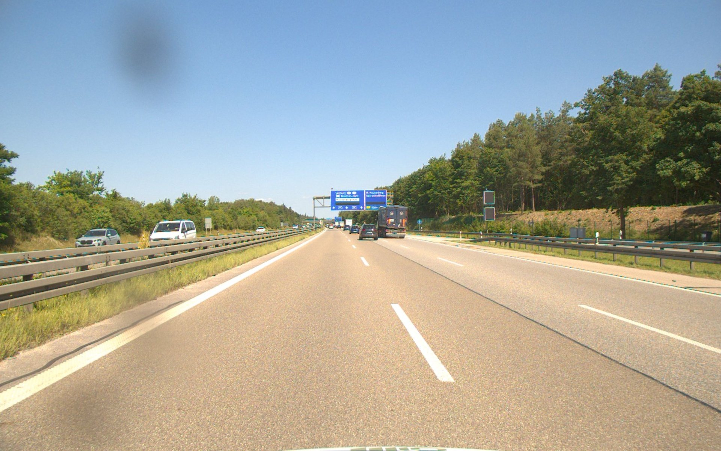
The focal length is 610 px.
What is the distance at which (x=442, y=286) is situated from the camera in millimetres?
15285

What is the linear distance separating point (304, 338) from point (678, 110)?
51.3m

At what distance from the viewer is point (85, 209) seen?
77.5 metres

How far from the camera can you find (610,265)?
76.3 ft

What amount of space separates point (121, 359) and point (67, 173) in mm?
80589

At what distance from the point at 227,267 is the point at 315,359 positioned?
13.8 meters

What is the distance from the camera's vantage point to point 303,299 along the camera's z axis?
1233cm

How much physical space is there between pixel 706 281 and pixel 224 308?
13600mm

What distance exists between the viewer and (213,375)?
241 inches

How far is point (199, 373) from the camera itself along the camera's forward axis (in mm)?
6262

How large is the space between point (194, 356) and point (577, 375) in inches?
167

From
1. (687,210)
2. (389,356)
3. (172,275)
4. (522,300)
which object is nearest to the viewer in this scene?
(389,356)

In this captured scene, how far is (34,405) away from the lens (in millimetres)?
5130

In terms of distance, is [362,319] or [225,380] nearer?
[225,380]

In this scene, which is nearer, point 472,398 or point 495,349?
point 472,398

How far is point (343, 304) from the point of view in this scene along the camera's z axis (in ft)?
38.1

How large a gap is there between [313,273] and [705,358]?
1315 cm

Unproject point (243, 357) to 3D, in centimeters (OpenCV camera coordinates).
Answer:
(-142, 150, 702)

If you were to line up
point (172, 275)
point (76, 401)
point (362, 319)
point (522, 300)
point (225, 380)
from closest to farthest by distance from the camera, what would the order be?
point (76, 401) → point (225, 380) → point (362, 319) → point (522, 300) → point (172, 275)

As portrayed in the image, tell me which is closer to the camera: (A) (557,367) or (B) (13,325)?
(A) (557,367)

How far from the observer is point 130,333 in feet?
27.7

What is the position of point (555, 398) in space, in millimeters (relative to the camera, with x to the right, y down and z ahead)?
(1721, 1527, 5514)

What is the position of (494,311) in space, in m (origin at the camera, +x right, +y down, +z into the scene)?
(2.29, 1.53, 10.82)
